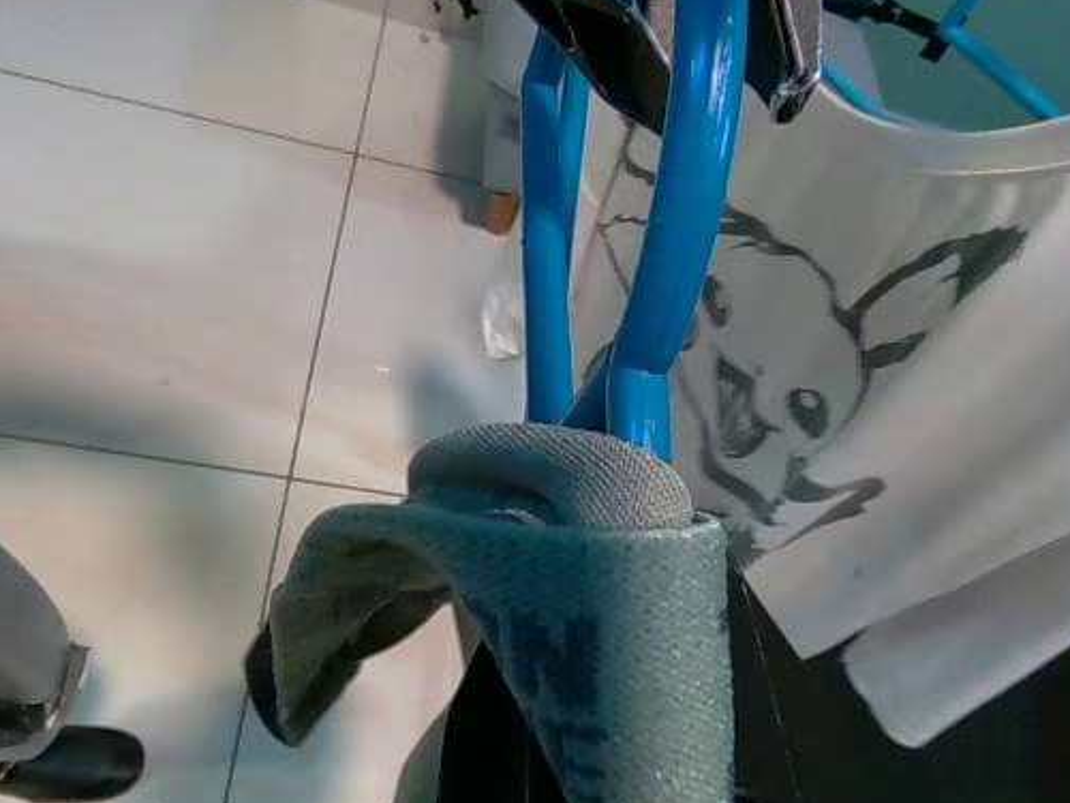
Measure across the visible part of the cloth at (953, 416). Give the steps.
True size ~ 27.8 cm
Edges: (948, 133), (959, 717)
Size in pixels = sqrt((959 - 948)**2 + (717 - 133)**2) = 584 px
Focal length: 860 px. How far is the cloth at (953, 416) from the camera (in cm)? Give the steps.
Distance = focal length * true size / size in pixels = 860 * 27.8 / 584 = 40.9 cm
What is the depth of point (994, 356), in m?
0.36
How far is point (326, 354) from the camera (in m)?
1.15
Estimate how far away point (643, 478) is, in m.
0.07
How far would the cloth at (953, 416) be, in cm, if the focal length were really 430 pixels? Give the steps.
Distance = focal length * true size / size in pixels = 430 * 27.8 / 584 = 20.5 cm
